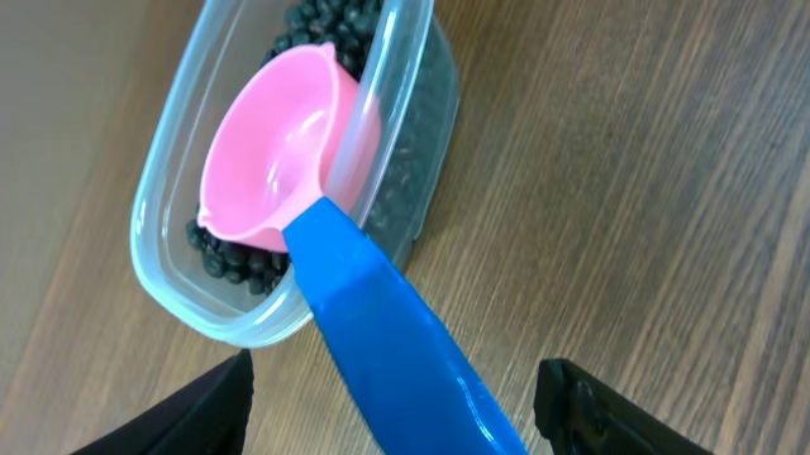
> Could you work out the full three-part move from my fingertips to the scoop handle at pixel (379, 315)? Answer in mm. Answer in a sentence.
Seen from the gripper's frame, the fingertips reach the scoop handle at pixel (379, 315) by moving 4 mm to the left, 19 mm up and 3 mm back.
> You're trying to reach the tub at pixel (157, 273). Move left or right? Answer in a sentence.
Measured against the claw, the tub at pixel (157, 273) lies left.
> How much more must the gripper move forward for its fingers to be level with the tub at pixel (157, 273)? Answer in mm. Answer in a sentence.
The axial distance from the jaws to the tub at pixel (157, 273) is 66 mm.
